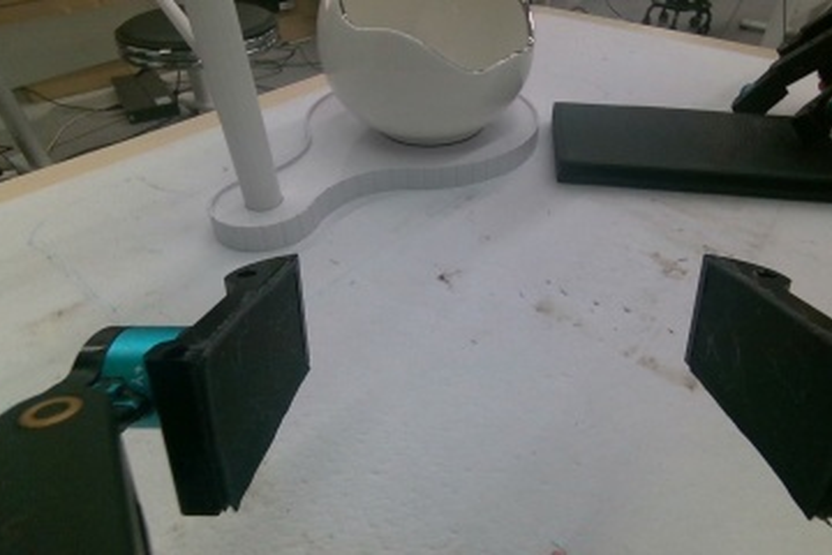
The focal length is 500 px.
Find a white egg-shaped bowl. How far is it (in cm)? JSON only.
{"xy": [424, 58], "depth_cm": 26.6}
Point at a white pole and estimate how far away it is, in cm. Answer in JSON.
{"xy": [227, 42], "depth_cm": 22.2}
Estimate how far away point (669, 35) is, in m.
0.586
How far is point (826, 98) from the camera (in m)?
0.327
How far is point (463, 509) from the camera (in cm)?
16.4
